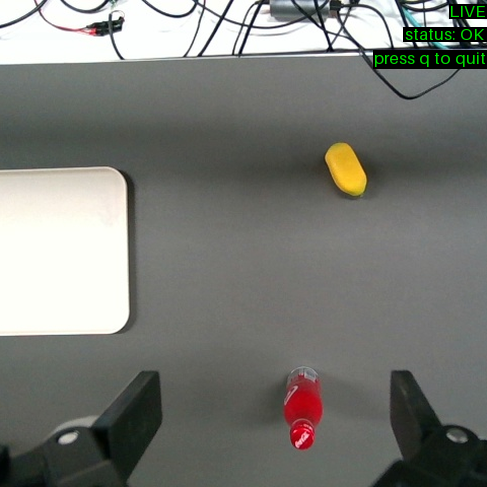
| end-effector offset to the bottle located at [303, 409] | 1.8 centimetres right, 19.2 centimetres down, 30.4 centimetres forward |
